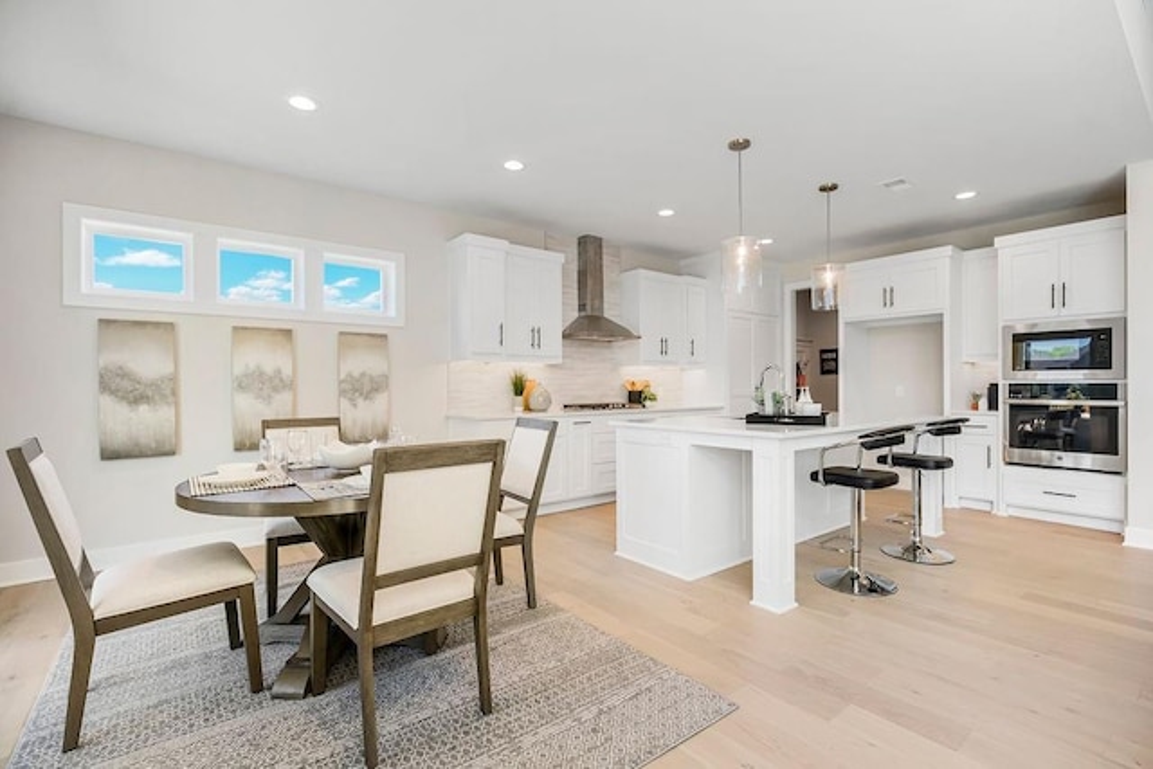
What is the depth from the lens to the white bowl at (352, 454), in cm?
254.5
